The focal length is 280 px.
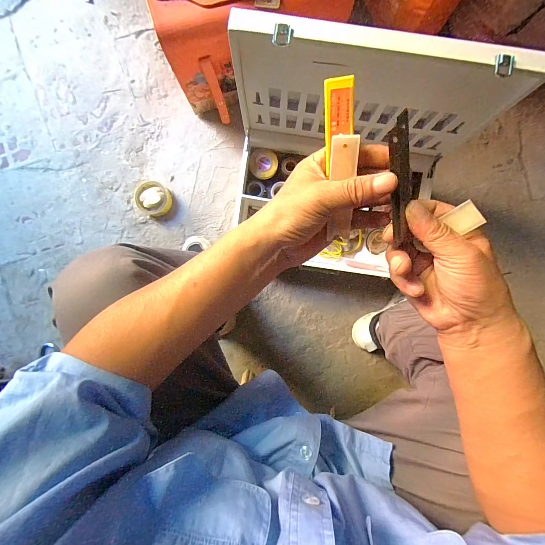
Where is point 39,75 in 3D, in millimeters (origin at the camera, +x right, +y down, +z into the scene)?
(-748, -632, 908)

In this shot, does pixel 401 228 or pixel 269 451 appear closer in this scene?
pixel 401 228

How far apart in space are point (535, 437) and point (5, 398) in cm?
44.4

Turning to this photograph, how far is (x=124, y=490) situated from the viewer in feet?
0.686

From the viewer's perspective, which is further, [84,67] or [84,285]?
[84,67]

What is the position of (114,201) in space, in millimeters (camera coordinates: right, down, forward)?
(-501, -225, 895)

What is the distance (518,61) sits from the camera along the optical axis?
398 millimetres

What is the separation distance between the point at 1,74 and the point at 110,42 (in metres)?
0.410

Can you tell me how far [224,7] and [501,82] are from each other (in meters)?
0.503

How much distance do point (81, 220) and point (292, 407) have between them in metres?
0.889

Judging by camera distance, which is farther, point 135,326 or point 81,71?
point 81,71

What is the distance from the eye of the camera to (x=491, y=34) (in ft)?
2.351

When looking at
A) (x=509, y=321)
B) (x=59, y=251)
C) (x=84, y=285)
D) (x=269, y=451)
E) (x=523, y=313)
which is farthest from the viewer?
(x=59, y=251)

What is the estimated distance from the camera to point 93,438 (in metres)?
0.207

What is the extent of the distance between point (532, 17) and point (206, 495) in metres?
1.082

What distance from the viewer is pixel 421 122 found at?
0.567m

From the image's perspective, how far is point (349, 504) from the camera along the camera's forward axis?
0.856 ft

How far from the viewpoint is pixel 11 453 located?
0.178 metres

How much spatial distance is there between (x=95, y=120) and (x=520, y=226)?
1339 millimetres

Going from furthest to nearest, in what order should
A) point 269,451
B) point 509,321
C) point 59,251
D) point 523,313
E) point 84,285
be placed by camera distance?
point 59,251, point 523,313, point 269,451, point 84,285, point 509,321

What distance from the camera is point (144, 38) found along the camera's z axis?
84.3cm

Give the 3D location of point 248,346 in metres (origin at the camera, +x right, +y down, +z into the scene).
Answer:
(-0.072, 0.217, 0.834)

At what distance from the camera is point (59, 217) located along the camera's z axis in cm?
92.8
